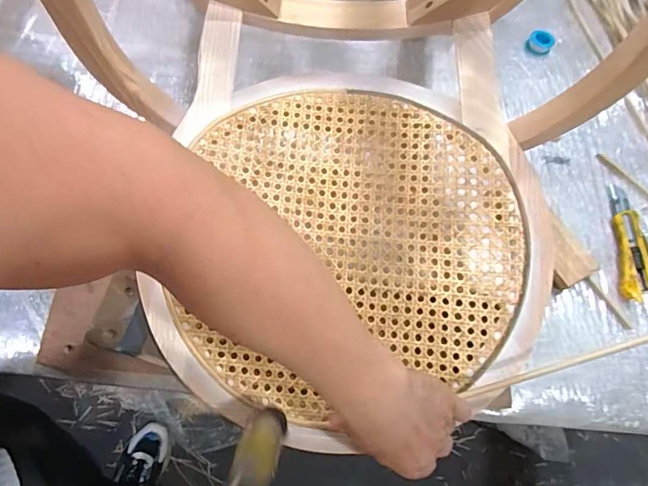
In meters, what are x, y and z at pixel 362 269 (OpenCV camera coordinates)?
(0.043, 0.029, 0.513)

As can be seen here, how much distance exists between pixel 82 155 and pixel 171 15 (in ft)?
2.234

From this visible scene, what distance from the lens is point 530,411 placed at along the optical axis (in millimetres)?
563

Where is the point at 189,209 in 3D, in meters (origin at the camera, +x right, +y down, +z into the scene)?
(-0.067, -0.017, 0.220)

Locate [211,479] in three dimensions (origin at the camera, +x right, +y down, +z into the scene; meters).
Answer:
(-0.289, 0.603, 1.133)

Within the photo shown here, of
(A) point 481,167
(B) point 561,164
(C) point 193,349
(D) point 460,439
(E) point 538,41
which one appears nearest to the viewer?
(C) point 193,349

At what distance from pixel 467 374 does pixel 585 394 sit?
190 millimetres

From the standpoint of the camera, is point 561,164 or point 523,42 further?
point 523,42

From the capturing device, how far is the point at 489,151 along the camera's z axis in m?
0.535

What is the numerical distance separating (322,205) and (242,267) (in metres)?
0.296

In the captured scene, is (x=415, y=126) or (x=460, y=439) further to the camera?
(x=460, y=439)

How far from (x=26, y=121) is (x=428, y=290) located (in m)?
0.420

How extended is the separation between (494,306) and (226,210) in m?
0.358

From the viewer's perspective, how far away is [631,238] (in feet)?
2.127

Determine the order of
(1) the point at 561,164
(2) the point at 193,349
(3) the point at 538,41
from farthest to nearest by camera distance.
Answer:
1. (3) the point at 538,41
2. (1) the point at 561,164
3. (2) the point at 193,349

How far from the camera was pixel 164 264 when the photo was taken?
23.2 centimetres

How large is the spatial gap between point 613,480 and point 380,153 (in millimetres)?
1244

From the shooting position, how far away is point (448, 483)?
46.95 inches

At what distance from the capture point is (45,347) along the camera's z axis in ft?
1.625

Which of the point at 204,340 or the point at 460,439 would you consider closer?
the point at 204,340

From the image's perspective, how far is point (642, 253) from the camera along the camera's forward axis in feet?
2.089

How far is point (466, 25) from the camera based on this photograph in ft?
1.964

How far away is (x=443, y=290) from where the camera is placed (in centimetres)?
50.6
